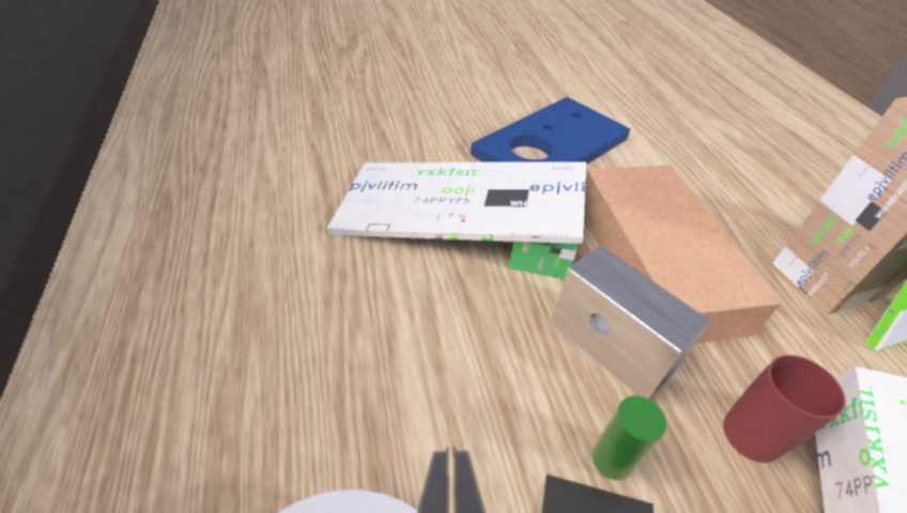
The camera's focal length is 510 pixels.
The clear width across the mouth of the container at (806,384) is 0.04 m.
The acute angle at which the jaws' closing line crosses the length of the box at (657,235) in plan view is 80 deg.
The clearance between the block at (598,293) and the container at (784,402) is 0.04 m.
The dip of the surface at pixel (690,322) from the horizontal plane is 0 deg.
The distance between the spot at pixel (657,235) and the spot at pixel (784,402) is 0.15 m.
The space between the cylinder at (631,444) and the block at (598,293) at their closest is 0.03 m.
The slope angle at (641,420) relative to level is 0 deg.
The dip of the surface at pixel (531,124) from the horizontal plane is 0 deg.
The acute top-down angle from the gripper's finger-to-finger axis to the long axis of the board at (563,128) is 43 deg.
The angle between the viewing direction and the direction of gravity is 44 deg.
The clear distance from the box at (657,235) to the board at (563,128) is 0.03 m.
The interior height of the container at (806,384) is 0.06 m.
